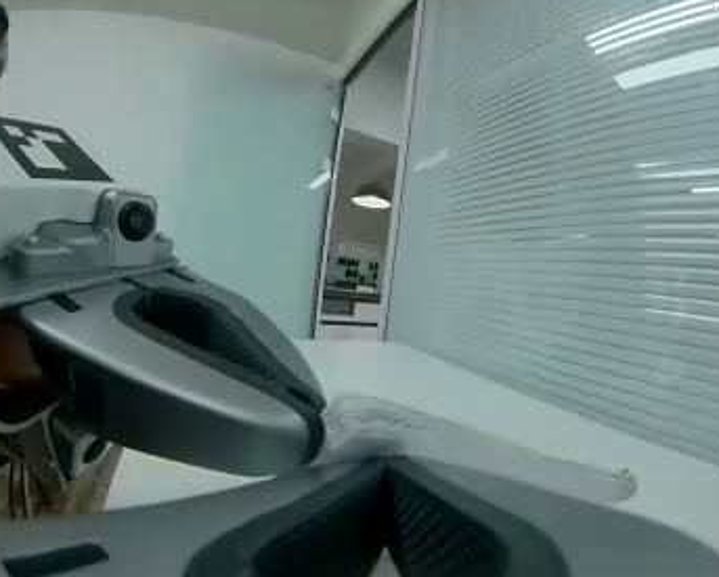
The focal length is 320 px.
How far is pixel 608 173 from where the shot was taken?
440mm

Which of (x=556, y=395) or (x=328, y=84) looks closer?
(x=556, y=395)

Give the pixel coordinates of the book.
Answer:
[504,450]

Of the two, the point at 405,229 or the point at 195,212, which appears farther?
the point at 195,212

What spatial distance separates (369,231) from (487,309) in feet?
6.324

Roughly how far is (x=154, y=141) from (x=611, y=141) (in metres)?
1.892

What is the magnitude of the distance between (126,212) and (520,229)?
0.665m

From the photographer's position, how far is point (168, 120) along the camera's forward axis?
1.466 m

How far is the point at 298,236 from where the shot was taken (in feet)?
5.939

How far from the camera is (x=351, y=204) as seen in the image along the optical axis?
8.014 ft

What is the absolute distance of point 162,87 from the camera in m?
1.430

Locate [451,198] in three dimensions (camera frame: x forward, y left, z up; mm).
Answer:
(820, -247, 246)

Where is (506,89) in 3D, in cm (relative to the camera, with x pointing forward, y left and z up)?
(66.4, -35.1, 49.6)

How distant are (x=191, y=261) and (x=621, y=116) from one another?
1781 millimetres

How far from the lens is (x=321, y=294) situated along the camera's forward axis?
1892 millimetres

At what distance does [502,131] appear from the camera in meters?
0.675

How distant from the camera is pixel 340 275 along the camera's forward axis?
2.434 metres
